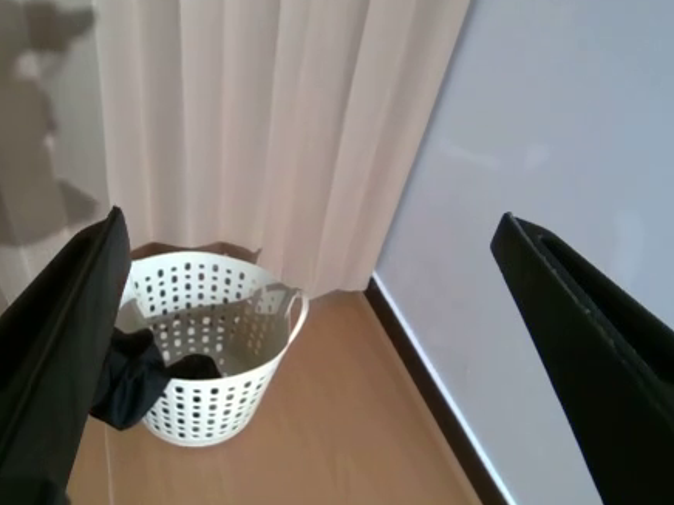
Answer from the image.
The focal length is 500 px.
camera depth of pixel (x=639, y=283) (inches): 33.4
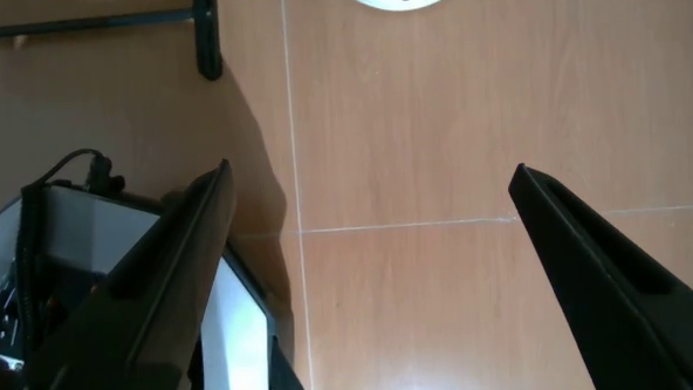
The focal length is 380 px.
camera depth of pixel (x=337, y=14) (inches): 28.6
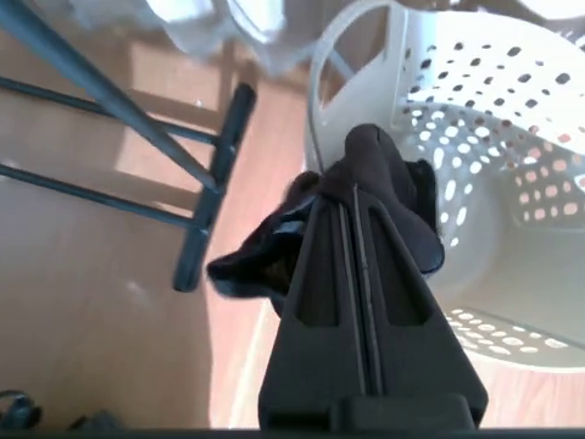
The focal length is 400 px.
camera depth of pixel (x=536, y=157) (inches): 23.6
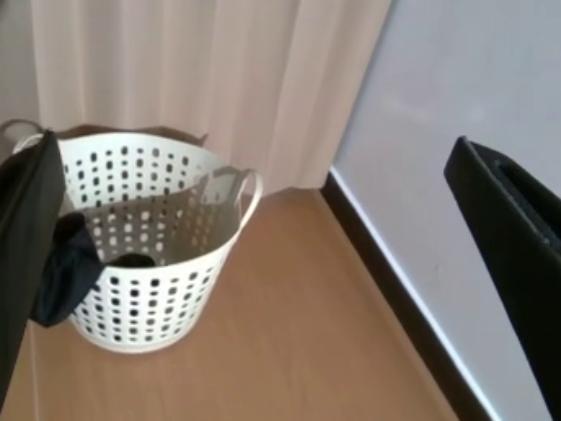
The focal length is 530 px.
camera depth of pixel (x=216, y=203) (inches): 45.3
